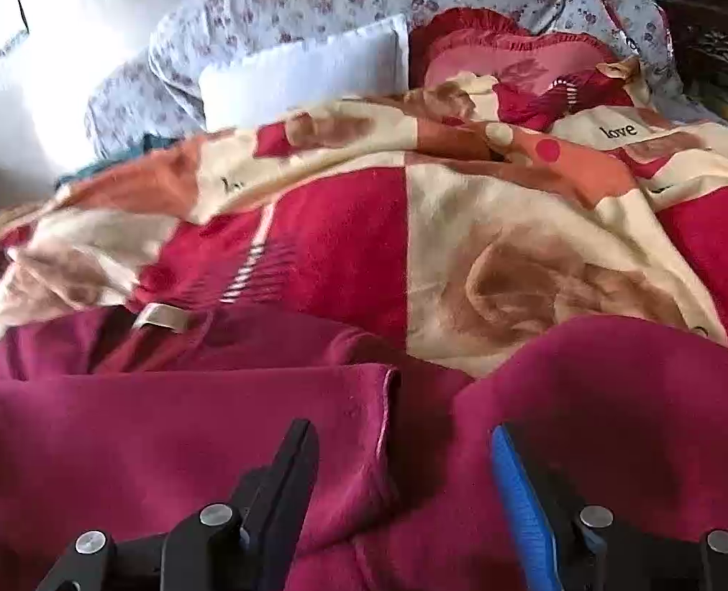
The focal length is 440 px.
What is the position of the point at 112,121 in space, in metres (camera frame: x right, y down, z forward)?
(-0.580, -0.397, 0.835)

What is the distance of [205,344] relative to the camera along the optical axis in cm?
25.0

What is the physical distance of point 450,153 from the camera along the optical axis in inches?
16.08

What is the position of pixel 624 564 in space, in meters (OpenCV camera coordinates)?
(0.043, 0.045, 0.054)

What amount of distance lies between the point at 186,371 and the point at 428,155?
0.290 metres

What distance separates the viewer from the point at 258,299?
0.980 feet

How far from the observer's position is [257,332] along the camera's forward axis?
0.256 m

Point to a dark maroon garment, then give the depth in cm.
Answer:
(167, 445), 18.5 cm

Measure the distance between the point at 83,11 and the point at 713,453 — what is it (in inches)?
62.13

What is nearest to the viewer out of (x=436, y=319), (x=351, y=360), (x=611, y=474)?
(x=611, y=474)

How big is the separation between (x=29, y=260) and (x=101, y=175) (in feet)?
0.551

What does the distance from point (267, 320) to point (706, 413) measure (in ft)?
0.771

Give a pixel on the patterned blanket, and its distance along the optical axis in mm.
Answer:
[484,251], 315 mm

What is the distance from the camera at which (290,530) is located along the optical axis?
8.2 cm

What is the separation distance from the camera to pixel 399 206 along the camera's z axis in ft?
1.117

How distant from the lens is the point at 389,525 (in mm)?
139

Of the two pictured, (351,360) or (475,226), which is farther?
(475,226)

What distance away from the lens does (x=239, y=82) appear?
723mm

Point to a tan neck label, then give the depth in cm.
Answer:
(164, 317), 28.0 cm
